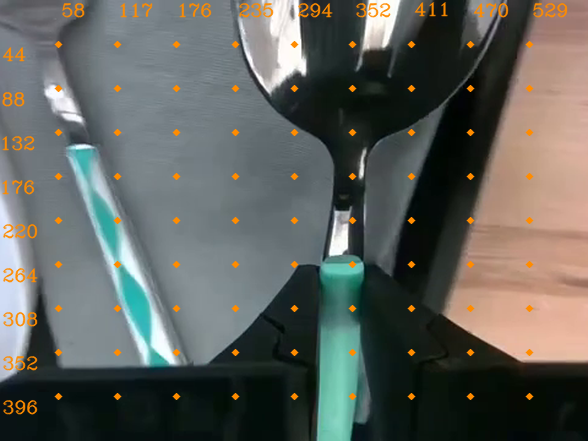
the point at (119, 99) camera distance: 11.4 centimetres
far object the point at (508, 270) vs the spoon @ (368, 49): the point at (508, 270)
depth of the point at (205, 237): 13.4 centimetres
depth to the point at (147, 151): 12.1 centimetres
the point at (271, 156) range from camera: 11.4 centimetres
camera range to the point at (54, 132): 12.0 centimetres
